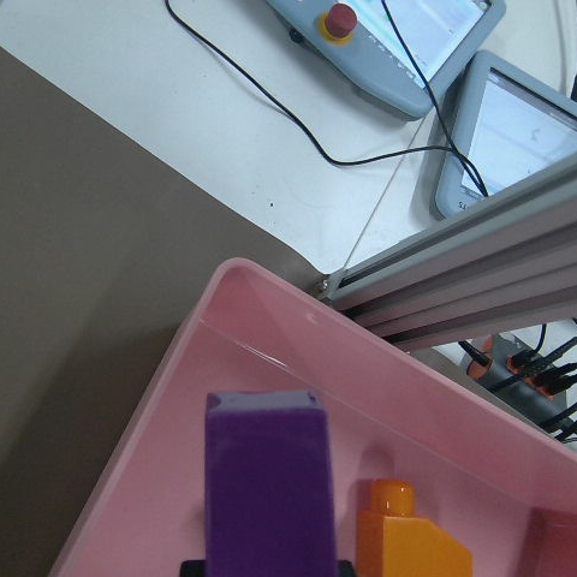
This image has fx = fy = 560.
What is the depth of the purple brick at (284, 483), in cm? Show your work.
Real size ~ 3.1 cm
Edge pixels: (206, 483), (331, 483)
Size in the image = 331 - 206 = 125 px
Distance = focal length * real size / size in the image = 560 * 3.1 / 125 = 13.9 cm
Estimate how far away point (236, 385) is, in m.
0.35
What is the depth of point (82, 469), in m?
0.32
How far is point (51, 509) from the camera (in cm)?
30.9
